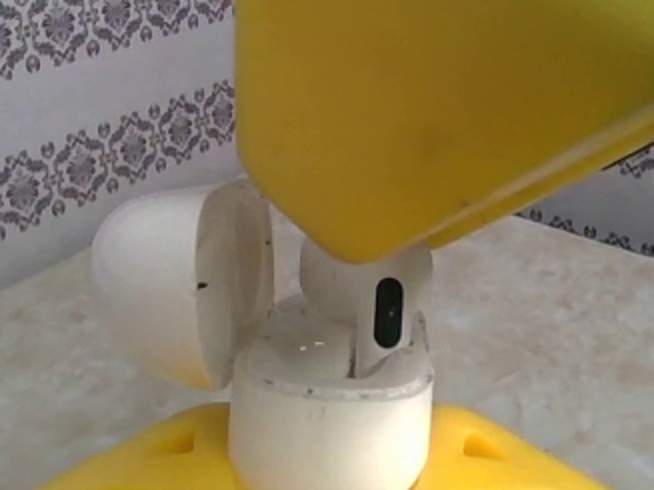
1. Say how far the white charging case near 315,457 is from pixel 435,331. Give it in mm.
545mm
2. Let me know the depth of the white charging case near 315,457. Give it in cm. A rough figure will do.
7cm
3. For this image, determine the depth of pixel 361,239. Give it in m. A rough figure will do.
0.06m
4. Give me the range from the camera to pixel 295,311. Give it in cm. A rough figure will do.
8cm
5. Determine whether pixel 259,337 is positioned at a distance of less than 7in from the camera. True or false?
true
